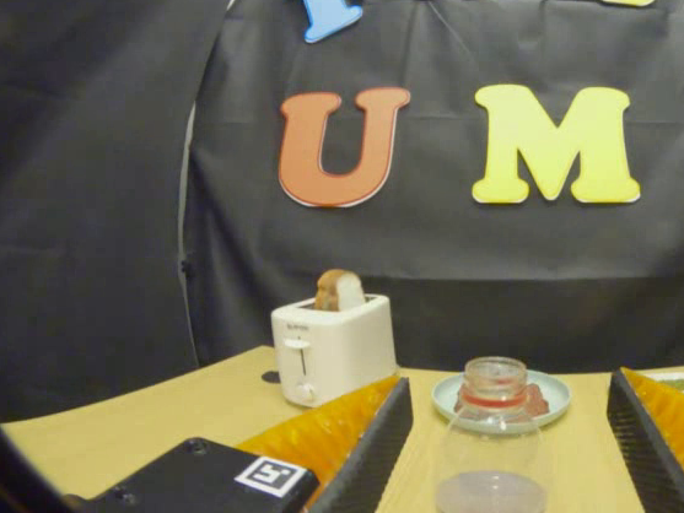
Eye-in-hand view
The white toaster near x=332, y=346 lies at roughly 513 millimetres from the camera.
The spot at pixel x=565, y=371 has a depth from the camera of 659 millimetres.
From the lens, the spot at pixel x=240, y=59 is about 960 millimetres away.
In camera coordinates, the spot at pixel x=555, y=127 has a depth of 684 millimetres.
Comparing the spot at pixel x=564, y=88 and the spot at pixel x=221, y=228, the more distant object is the spot at pixel x=221, y=228.
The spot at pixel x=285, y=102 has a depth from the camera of 924 millimetres.
